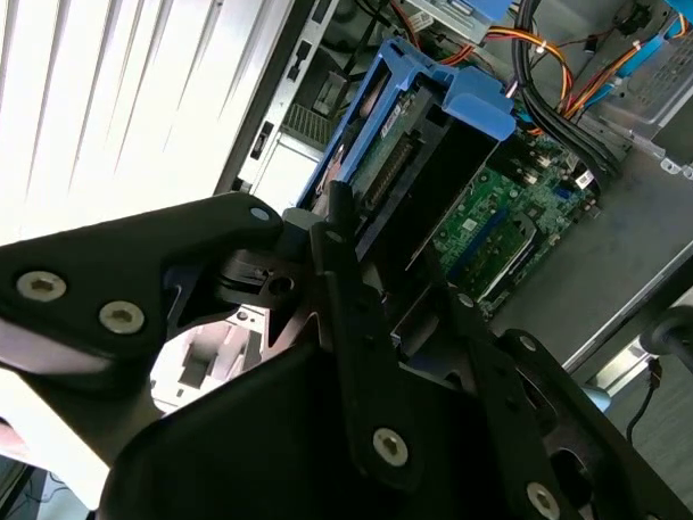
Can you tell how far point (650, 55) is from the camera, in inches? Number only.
13.8
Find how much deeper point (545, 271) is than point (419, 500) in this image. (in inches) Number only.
17.4
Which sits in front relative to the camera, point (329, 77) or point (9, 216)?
point (329, 77)
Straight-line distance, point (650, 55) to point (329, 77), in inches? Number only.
10.3
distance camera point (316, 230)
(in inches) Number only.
4.5
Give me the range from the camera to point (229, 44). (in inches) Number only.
16.2
